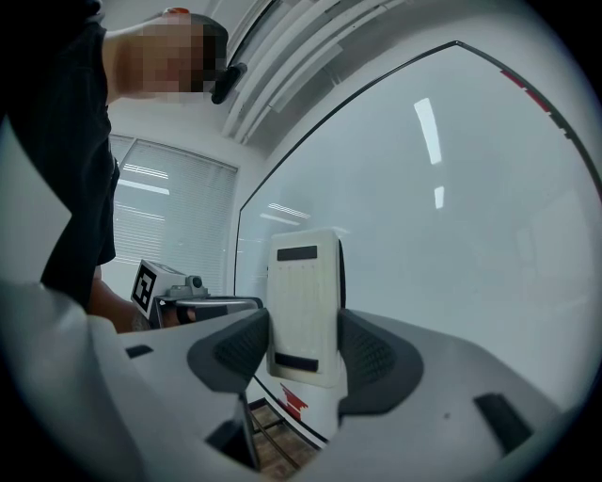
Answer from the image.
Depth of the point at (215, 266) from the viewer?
1072mm
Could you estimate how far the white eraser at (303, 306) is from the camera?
94mm
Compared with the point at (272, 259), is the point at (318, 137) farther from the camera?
Yes
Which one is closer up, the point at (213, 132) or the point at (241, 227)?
The point at (241, 227)
